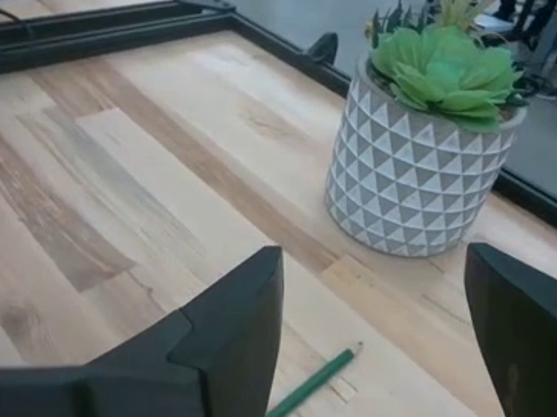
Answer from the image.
(1) How far is the plant pot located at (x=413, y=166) from the end effector fingertips?
Solution: 9.6 in
(2) Looking at the gripper, is the green succulent located at (x=451, y=78) off to its left or its right?
Solution: right
(3) Which way is the pencil, left or right of the gripper jaws?
Solution: left
(4) how far ahead along the gripper direction is the pencil
Solution: 5.7 in
